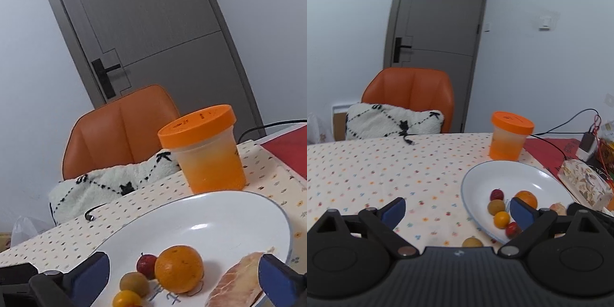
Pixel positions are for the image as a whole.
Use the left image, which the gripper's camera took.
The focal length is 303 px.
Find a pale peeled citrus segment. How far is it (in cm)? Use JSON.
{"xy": [234, 288], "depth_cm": 19.4}
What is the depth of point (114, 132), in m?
0.956
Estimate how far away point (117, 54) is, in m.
1.509
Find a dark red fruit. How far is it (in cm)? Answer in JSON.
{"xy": [146, 265], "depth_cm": 27.5}
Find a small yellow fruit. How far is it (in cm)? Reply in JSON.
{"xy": [126, 301], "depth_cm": 22.7}
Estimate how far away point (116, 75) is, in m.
1.545
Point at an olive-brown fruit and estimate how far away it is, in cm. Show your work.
Location: (134, 283)
Edge pixels: (121, 278), (150, 287)
Apparent size = sqrt((150 - 121)^2 + (287 - 278)^2) = 30 px
Actual size: about 2.6 cm
Depth = focal length * actual size / apparent size = 303 * 2.6 / 30 = 26.3 cm
